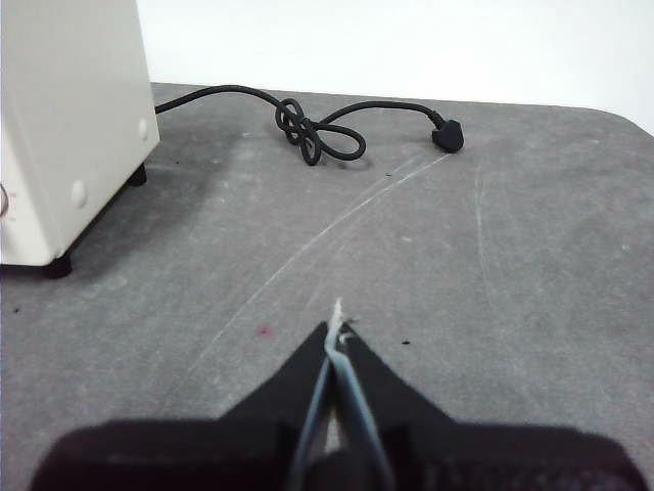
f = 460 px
the oven at (66, 123) sideways distance from gripper: left: 16.5cm
the oven at (66, 123) approach depth from the gripper tips: 17.9cm
the oven at (66, 123) vertical displacement from end effector boresight, wrist camera: up: 3.9cm
